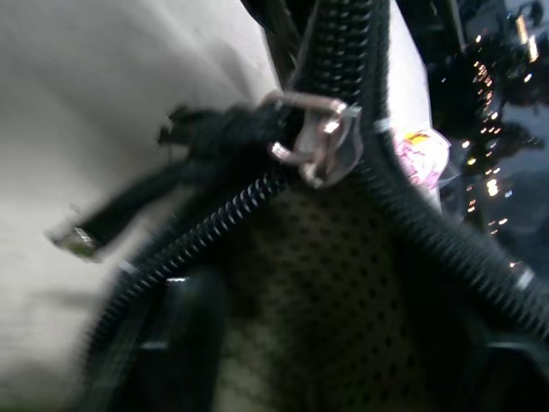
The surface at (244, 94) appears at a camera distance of 19.7 cm.
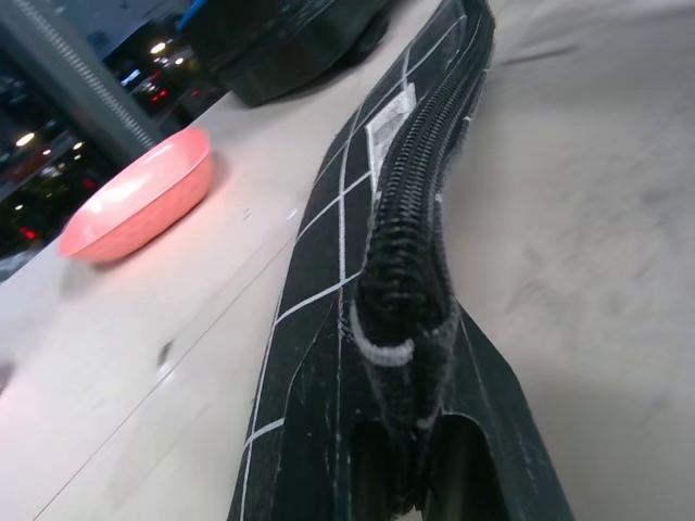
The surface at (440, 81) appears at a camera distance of 9.9 cm.
